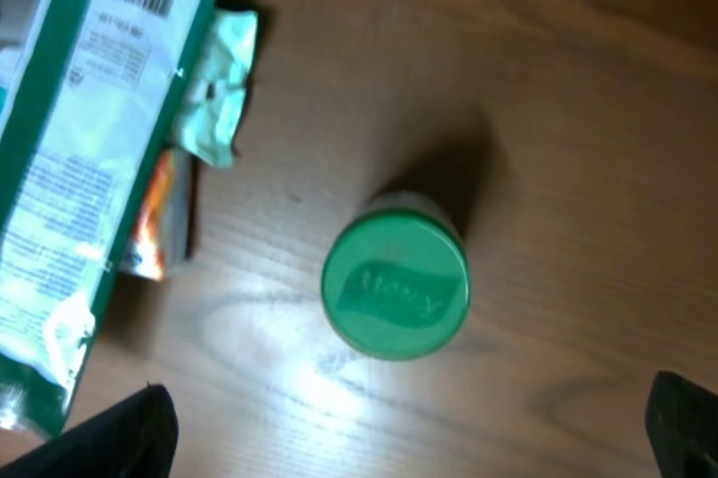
How far must you still advance to be level with the green round lid?
101 mm
Where does the green round lid sit laterally compared with the fingertips?
left: 2 mm
